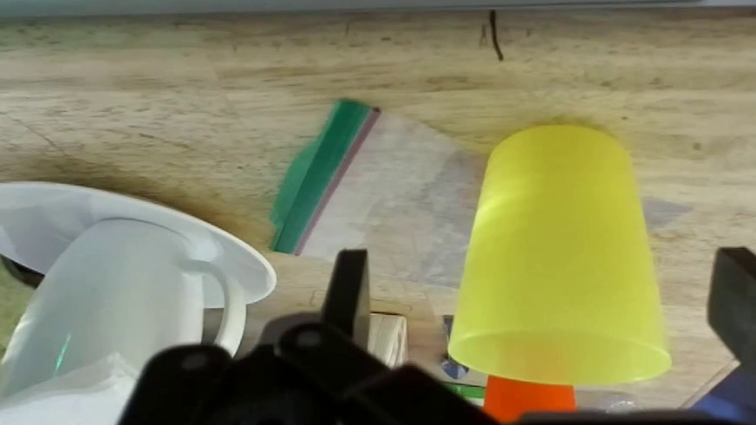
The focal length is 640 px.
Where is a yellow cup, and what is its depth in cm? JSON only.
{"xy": [562, 244], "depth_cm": 21.1}
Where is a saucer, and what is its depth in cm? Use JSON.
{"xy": [29, 213], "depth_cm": 34.0}
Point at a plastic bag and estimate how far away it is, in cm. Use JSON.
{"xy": [418, 199], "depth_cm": 31.2}
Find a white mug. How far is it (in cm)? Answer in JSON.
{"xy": [114, 295], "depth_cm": 31.9}
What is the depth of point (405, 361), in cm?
57.2
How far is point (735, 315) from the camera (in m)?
0.15
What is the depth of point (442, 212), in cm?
32.2
